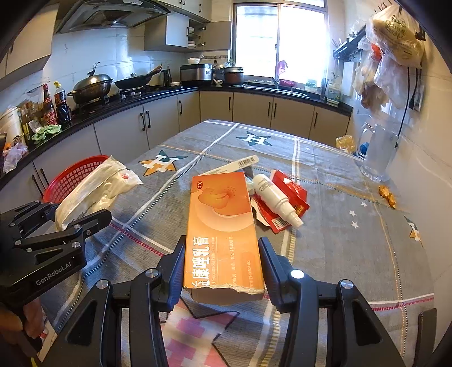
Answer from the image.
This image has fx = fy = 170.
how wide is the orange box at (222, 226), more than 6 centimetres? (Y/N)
N

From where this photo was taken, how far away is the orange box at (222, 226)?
Seen from the camera, the orange box at (222, 226) lies at a depth of 11.6 centimetres.

